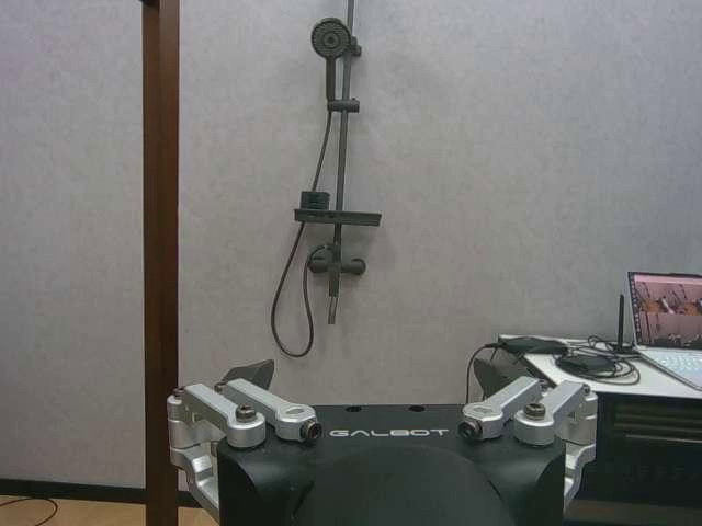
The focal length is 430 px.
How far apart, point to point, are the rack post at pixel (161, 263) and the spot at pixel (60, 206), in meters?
1.11

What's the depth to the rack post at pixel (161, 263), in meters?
0.66

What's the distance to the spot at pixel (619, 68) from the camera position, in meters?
1.40

